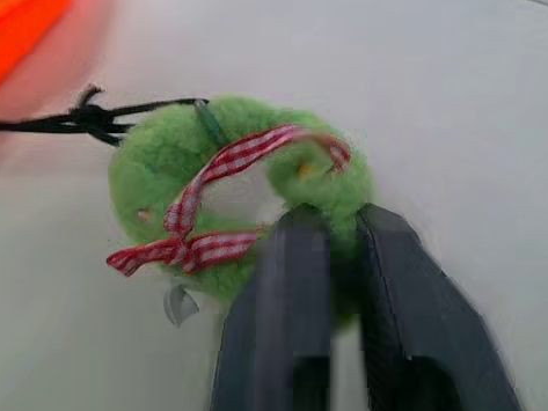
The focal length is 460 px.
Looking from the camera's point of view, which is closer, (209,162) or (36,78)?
(209,162)

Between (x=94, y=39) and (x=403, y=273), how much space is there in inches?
7.35

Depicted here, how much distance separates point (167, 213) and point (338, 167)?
39 mm

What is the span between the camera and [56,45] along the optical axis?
20.3 centimetres

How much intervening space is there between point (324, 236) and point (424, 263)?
1.6cm

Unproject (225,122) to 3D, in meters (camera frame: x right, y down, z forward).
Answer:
(-0.012, -0.020, 0.109)

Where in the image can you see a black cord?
(60, 119)

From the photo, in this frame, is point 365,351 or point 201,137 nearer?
point 365,351

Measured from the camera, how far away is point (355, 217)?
0.086m

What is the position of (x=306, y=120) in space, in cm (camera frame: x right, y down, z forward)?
(0.7, -1.9, 10.2)

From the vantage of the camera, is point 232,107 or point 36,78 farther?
point 36,78

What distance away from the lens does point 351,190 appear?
8.7cm

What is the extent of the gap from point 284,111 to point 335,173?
0.95 inches

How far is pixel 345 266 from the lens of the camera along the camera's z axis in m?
0.083

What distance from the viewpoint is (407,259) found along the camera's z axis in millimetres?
71

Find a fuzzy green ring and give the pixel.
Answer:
(228, 196)

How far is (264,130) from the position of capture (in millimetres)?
103

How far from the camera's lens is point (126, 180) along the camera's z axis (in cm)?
11.0

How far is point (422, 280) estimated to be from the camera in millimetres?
67
